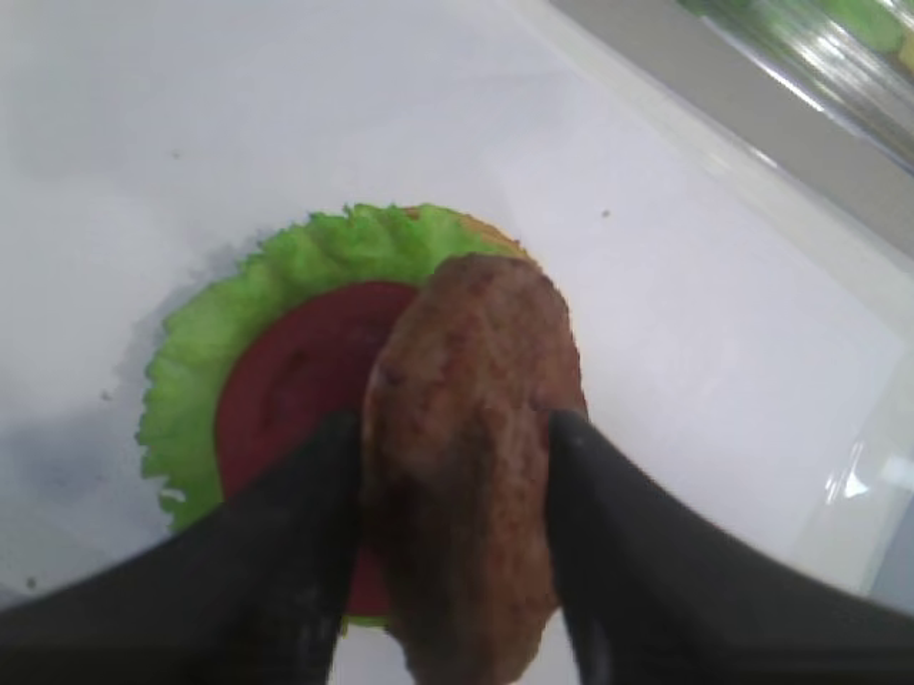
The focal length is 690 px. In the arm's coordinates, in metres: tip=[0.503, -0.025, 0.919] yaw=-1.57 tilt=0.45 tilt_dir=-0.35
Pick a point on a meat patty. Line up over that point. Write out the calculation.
Meat patty: pixel (464, 478)
Where the gripper would land: (458, 463)
Gap right in the image ~ -0.001 m
Gap up in the image ~ -0.001 m
Image right, in the arm's axes = (cos(yaw), sin(yaw)) = (cos(-1.57), sin(-1.57)) = (0.001, -1.000)
Image up, in the arm's axes = (-sin(yaw), cos(yaw)) = (1.000, 0.001)
Move = gap right * image right + gap up * image up = -0.001 * (0.001, -1.000) + (-0.001) * (1.000, 0.001) = (-0.001, 0.001) m
Target = tip + move = (0.503, -0.025) + (-0.001, 0.001) = (0.502, -0.024) m
Length of the move = sqrt((-0.001)**2 + 0.001**2) = 0.001 m
Lined up before the move (within 0.02 m)? 0.001 < 0.02, so yes
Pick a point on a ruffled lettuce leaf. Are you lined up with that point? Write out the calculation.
Ruffled lettuce leaf: pixel (236, 321)
Where the gripper would land: (458, 463)
Gap right in the image ~ -0.047 m
Gap up in the image ~ 0.026 m
Image right, in the arm's axes = (cos(yaw), sin(yaw)) = (cos(-1.57), sin(-1.57)) = (0.001, -1.000)
Image up, in the arm's axes = (-sin(yaw), cos(yaw)) = (1.000, 0.001)
Move = gap right * image right + gap up * image up = -0.047 * (0.001, -1.000) + 0.026 * (1.000, 0.001) = (0.026, 0.047) m
Target = tip + move = (0.503, -0.025) + (0.026, 0.047) = (0.529, 0.022) m
Length of the move = sqrt(0.026**2 + 0.047**2) = 0.054 m
Lined up (within 0.02 m)? 0.054 >= 0.02, so no
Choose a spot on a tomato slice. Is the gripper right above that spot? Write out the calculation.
Tomato slice: pixel (293, 387)
Where the gripper would land: (458, 463)
Gap right in the image ~ -0.032 m
Gap up in the image ~ 0.010 m
Image right, in the arm's axes = (cos(yaw), sin(yaw)) = (cos(-1.57), sin(-1.57)) = (0.001, -1.000)
Image up, in the arm's axes = (-sin(yaw), cos(yaw)) = (1.000, 0.001)
Move = gap right * image right + gap up * image up = -0.032 * (0.001, -1.000) + 0.010 * (1.000, 0.001) = (0.010, 0.032) m
Target = tip + move = (0.503, -0.025) + (0.010, 0.032) = (0.513, 0.007) m
Length of the move = sqrt(0.010**2 + 0.032**2) = 0.034 m
Lined up (within 0.02 m)? 0.034 >= 0.02, so no
